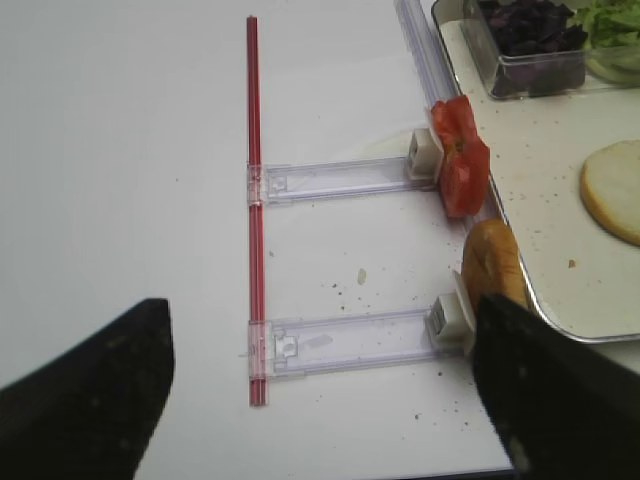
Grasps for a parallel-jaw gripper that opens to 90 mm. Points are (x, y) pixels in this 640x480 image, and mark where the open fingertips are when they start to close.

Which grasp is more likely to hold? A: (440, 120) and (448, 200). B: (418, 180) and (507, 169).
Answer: B

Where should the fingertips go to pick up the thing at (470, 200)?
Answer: [[395, 163], [493, 145]]

